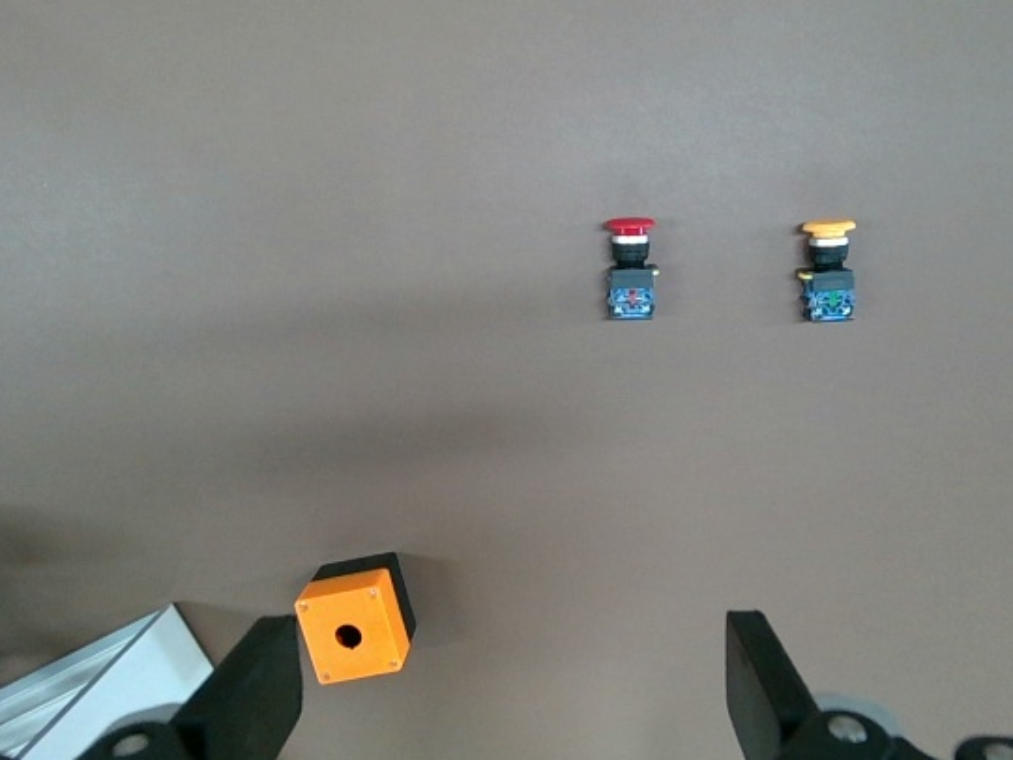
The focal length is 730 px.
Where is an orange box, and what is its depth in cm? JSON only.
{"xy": [354, 607], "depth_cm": 58.1}
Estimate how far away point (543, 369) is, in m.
0.602
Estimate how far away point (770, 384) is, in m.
0.602
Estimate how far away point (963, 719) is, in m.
0.663
